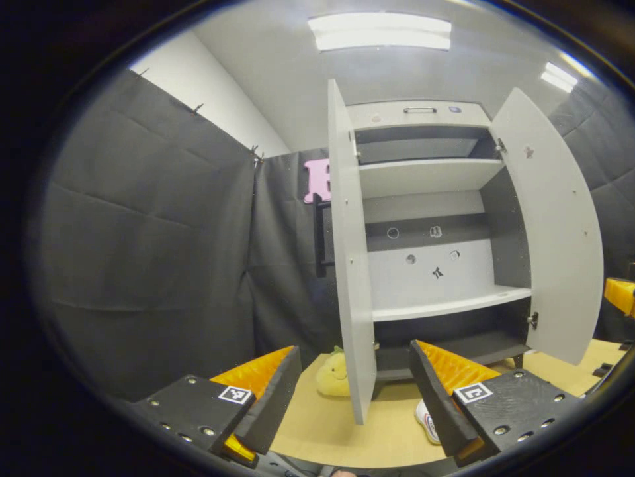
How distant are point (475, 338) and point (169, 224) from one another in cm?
135.6

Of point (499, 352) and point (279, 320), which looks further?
point (279, 320)

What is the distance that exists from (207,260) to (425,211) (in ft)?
3.392

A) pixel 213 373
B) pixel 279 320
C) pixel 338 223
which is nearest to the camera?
pixel 338 223

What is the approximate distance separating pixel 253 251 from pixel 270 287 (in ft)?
0.847

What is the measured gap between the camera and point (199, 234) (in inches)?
38.11

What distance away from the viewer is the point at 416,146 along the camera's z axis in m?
0.707

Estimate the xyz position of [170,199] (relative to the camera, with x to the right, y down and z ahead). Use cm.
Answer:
(-73.3, -21.8, 84.9)

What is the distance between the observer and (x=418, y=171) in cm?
60.8

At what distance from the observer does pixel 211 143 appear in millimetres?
1141

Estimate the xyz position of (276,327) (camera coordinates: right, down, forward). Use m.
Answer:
(-0.245, 0.555, 1.071)

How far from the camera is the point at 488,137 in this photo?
49.4cm

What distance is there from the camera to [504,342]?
0.387 metres

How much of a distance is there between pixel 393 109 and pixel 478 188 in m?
0.479

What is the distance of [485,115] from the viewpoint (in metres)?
0.449

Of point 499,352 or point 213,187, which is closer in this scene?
point 499,352

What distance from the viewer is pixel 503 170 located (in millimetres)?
462

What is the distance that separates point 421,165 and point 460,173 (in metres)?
0.157

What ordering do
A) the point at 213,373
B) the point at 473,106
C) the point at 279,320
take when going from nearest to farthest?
the point at 473,106
the point at 213,373
the point at 279,320

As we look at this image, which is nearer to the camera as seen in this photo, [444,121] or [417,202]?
[444,121]

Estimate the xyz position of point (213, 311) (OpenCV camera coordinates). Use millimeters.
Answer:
(-526, 394, 901)

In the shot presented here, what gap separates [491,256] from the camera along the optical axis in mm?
571

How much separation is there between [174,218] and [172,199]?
0.379 ft
